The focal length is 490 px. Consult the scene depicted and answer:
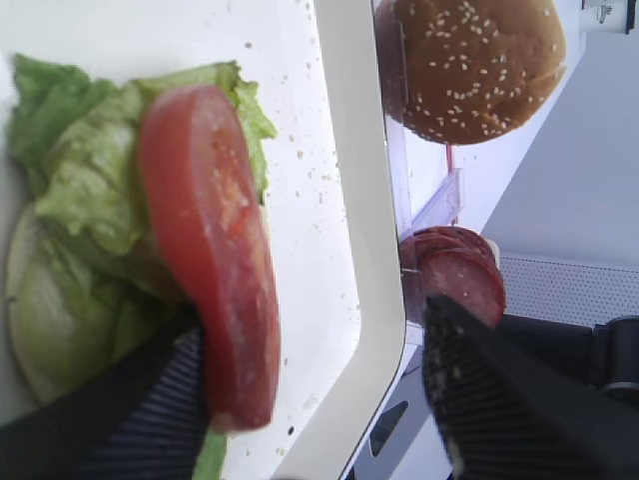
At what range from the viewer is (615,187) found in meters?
1.53

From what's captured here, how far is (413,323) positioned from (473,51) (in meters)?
0.15

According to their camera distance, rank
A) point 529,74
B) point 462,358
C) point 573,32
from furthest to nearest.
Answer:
point 573,32 → point 529,74 → point 462,358

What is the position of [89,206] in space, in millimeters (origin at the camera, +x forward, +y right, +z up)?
(100, -47, 2)

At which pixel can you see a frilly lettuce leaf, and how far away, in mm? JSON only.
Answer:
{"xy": [91, 180], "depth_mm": 100}

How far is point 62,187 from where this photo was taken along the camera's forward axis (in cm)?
9.8

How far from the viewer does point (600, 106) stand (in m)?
1.46

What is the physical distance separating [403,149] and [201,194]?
0.547ft

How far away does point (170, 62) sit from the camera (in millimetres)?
151

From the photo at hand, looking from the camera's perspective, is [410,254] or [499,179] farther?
[499,179]

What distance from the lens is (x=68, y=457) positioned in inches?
2.22

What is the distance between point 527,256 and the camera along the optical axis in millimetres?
1763

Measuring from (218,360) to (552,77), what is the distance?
0.653 ft

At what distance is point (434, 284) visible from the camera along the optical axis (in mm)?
277

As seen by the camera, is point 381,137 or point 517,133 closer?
point 381,137

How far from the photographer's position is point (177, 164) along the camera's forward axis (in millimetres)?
98

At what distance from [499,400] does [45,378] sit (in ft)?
0.32

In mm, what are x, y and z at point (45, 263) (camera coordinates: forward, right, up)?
(108, -60, -10)
